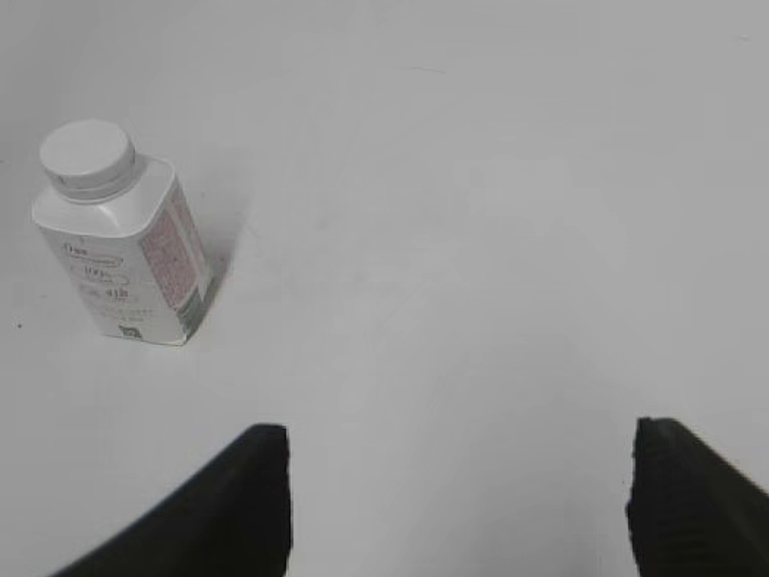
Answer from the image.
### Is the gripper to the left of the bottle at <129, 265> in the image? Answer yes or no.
No.

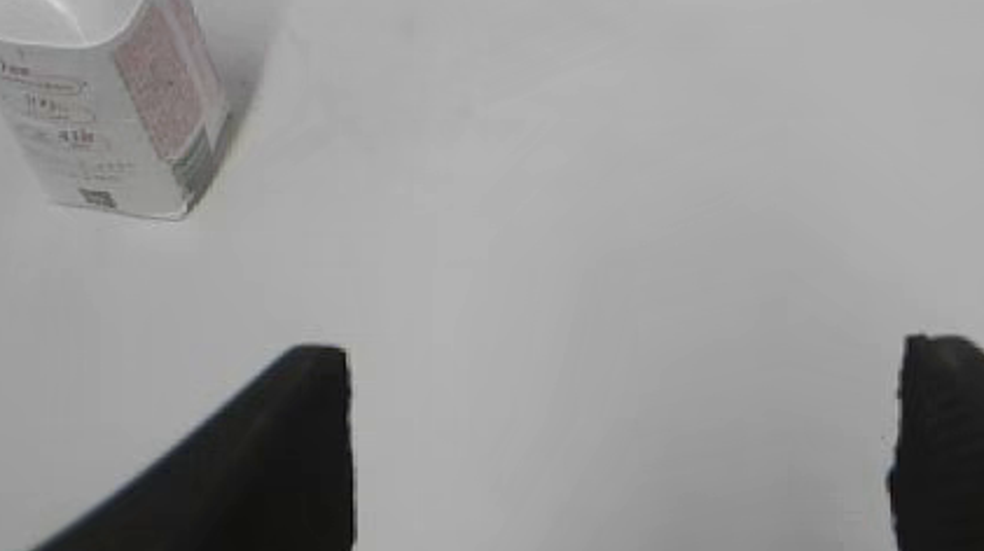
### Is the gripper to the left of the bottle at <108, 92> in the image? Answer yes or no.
No.

